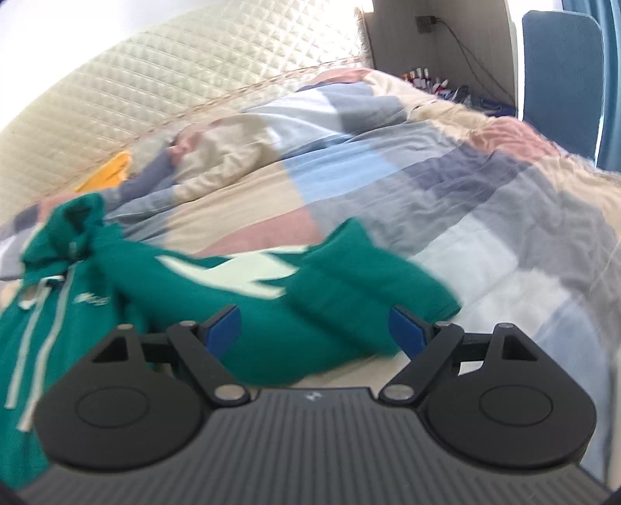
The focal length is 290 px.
Query: the spot at [142, 237] vs the spot at [211, 103], which is further away
Result: spot at [211, 103]
Query: How much farther from the viewer is the spot at [189, 189] than the spot at [87, 232], in inches? Just the number.
Result: 5.0
Query: How far off is the spot at [514, 153] from whoever took this picture, in inches? Just the number.
Result: 14.4
Query: From this vantage point, how far off is the spot at [344, 350], in inches? Just the number.
Result: 7.9
Query: Find the depth of the spot at [254, 194]. In inches, please. Just the number.
Result: 19.5
Query: Estimate, in the real 3D scene, the distance from the spot at [344, 350] to the spot at [254, 194]. In inches, please. Just the number.
Result: 14.2
